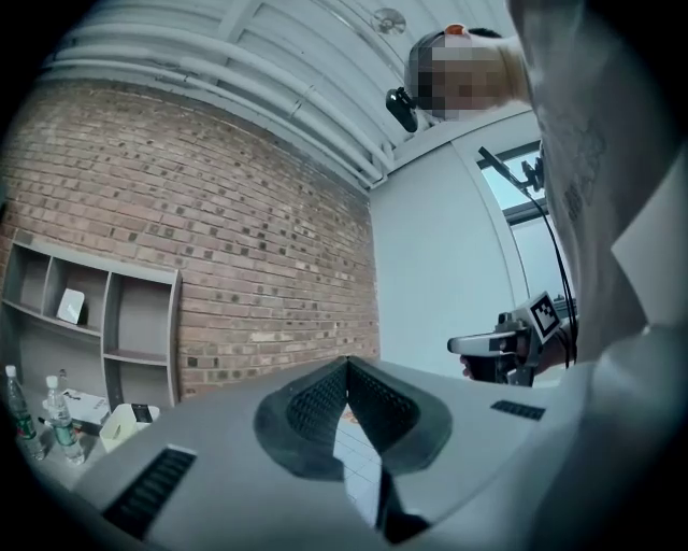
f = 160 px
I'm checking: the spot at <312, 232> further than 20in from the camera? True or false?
true
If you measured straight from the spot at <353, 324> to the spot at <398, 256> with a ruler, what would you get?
approximately 744mm
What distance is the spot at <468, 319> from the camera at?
approximately 956mm
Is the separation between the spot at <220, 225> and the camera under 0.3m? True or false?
false
